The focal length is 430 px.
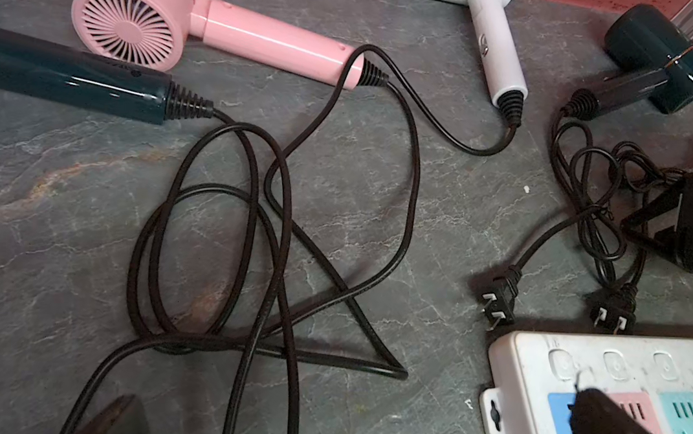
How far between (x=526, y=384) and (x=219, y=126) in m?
0.248

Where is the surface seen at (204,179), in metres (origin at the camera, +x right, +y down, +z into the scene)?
(-0.092, -0.024, 0.286)

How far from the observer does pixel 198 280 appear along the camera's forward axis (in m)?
0.256

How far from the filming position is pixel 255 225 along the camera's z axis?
0.271 m

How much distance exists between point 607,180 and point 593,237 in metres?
0.098

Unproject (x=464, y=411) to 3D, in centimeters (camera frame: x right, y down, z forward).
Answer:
(6.9, 10.5, 26.7)

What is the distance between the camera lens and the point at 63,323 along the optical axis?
0.743ft

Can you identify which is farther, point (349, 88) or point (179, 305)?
point (349, 88)

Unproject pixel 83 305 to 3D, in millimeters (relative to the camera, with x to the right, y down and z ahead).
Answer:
(-134, 41, 233)

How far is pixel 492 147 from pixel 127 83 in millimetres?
291

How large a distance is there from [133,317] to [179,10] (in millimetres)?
179

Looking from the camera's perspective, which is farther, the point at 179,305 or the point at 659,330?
the point at 659,330

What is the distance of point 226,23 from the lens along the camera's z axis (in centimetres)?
30.2

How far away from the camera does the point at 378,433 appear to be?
0.813 ft

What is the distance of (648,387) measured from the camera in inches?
10.87

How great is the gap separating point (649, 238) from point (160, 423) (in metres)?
0.364

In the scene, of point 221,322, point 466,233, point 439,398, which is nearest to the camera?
point 221,322

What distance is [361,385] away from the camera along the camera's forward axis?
256 millimetres

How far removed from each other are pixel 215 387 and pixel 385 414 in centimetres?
9.3

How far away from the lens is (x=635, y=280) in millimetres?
344

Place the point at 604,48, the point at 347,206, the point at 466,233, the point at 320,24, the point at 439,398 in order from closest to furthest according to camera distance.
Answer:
the point at 439,398 < the point at 347,206 < the point at 466,233 < the point at 320,24 < the point at 604,48

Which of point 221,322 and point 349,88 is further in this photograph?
point 349,88

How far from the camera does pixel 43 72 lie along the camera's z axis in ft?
0.817
